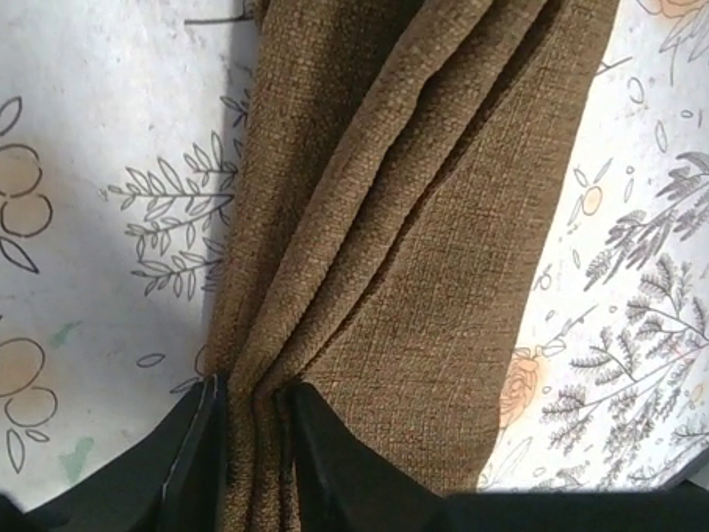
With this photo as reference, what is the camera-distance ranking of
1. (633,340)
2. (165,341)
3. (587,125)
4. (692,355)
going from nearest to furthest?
(165,341) → (587,125) → (633,340) → (692,355)

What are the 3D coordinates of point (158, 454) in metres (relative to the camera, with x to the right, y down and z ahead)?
(-0.029, 0.027, 0.094)

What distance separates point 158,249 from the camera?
0.130 meters

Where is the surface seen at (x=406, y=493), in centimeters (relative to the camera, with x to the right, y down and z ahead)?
(0.6, 2.8, 8.4)

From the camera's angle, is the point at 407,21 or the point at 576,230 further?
the point at 576,230

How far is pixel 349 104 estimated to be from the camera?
13.5cm

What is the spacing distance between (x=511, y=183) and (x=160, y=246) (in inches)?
3.14

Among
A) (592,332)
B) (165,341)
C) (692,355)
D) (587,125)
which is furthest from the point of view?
(692,355)

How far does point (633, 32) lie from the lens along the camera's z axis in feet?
0.664

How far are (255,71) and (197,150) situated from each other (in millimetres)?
19

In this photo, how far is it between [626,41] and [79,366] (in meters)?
0.171

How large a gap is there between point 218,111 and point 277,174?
0.017 m

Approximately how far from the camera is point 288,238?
0.443 feet

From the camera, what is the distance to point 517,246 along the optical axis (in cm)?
16.6

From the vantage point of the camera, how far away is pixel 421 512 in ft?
0.246

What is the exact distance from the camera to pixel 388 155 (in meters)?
0.137

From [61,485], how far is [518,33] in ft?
0.433

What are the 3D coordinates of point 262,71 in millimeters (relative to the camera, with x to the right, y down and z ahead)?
(-18, -37, 128)

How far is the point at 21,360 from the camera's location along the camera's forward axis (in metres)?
0.118

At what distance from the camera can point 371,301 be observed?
147mm

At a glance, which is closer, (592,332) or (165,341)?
(165,341)

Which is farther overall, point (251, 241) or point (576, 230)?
point (576, 230)
